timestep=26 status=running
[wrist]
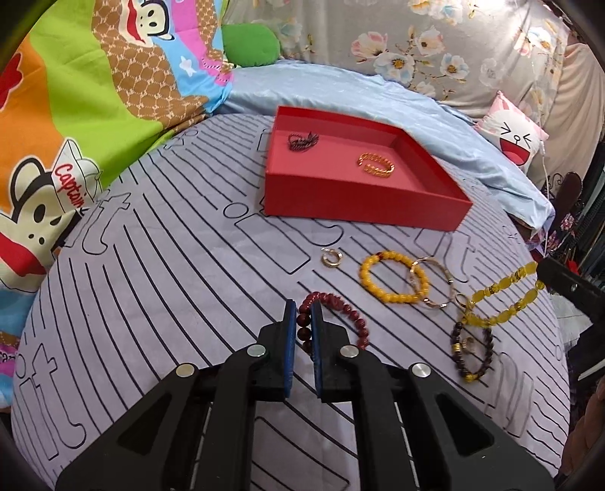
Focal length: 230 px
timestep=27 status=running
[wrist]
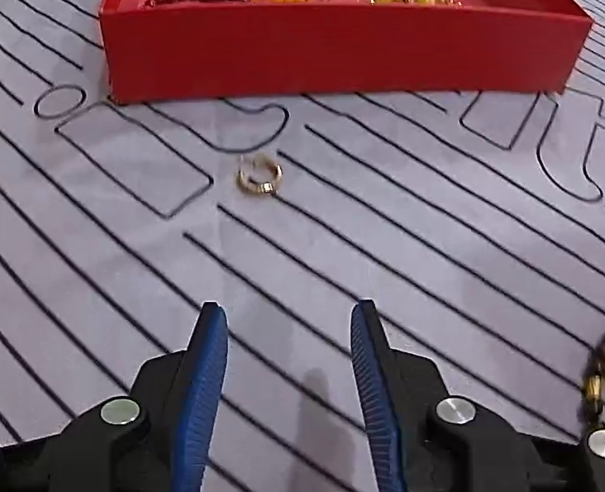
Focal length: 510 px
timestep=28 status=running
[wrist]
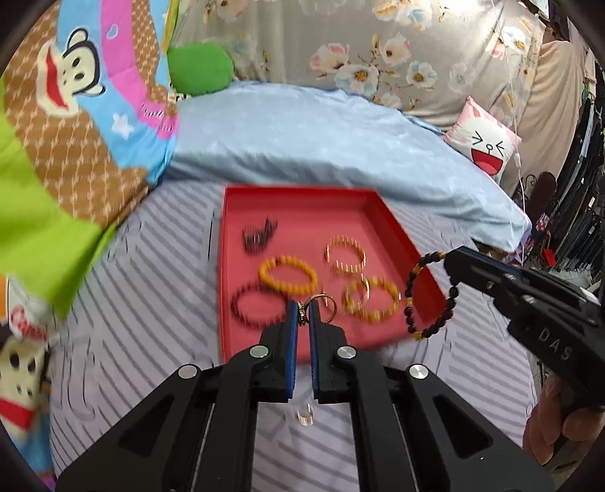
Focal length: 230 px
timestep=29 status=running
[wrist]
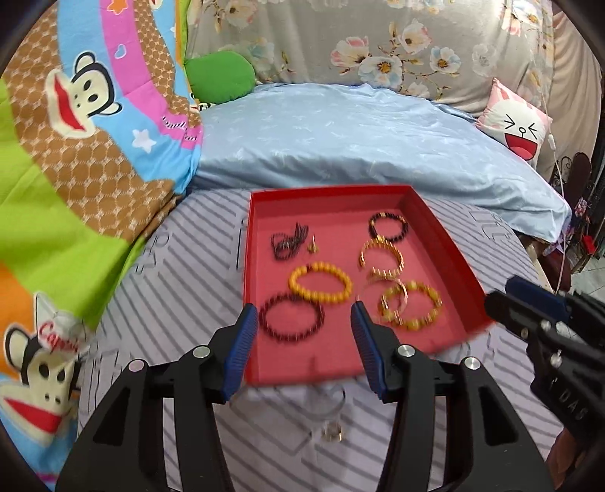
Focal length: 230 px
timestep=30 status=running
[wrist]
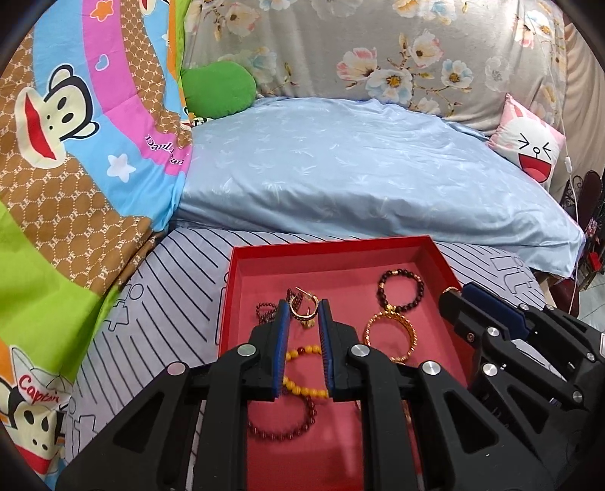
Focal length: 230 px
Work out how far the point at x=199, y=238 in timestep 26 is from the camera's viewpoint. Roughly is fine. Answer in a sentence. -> Its depth is about 20 cm.
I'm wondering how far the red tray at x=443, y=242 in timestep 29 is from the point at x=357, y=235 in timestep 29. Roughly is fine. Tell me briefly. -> Around 12 cm.
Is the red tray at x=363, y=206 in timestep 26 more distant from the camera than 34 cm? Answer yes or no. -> No
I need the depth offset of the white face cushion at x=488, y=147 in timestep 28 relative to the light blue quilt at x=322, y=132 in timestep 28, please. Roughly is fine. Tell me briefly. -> 23 cm behind.
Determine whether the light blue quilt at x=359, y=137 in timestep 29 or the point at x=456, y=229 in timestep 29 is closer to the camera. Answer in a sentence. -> The point at x=456, y=229 in timestep 29 is closest.
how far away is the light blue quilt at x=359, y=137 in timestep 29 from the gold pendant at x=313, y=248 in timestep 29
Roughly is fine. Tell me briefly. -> About 35 cm, straight-line.
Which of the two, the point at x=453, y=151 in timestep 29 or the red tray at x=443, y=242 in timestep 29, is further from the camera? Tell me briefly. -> The point at x=453, y=151 in timestep 29.
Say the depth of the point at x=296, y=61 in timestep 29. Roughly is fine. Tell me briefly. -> About 84 cm.
